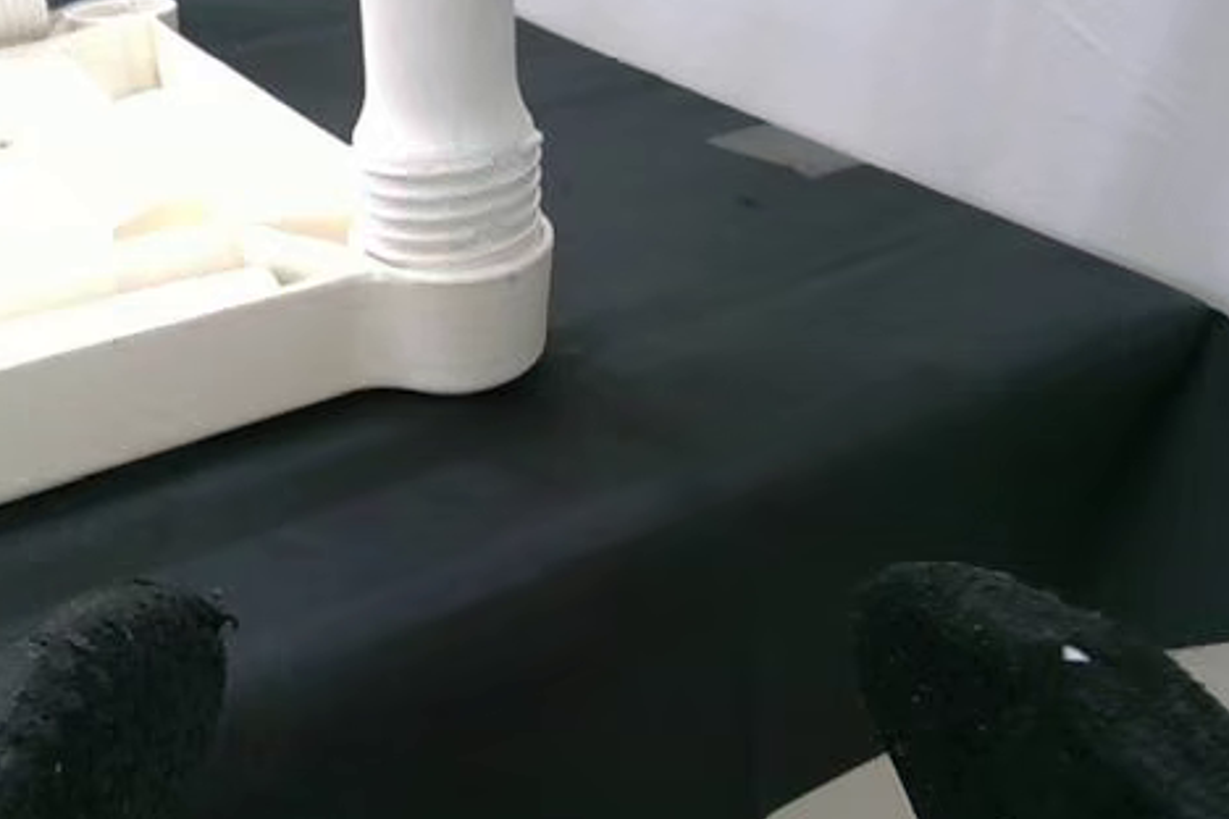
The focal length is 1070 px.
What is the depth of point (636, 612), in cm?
24.8
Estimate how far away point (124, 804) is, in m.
0.080
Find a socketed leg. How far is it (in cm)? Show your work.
Pixel: (442, 140)
Opposite edges: (365, 88), (519, 78)
Size in pixels = sqrt((519 - 365)^2 + (88 - 78)^2) = 154 px
Physical size ≈ 3.6 cm
Depth = focal length * physical size / size in pixels = 1070 * 3.6 / 154 = 25.0 cm
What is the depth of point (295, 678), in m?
0.217
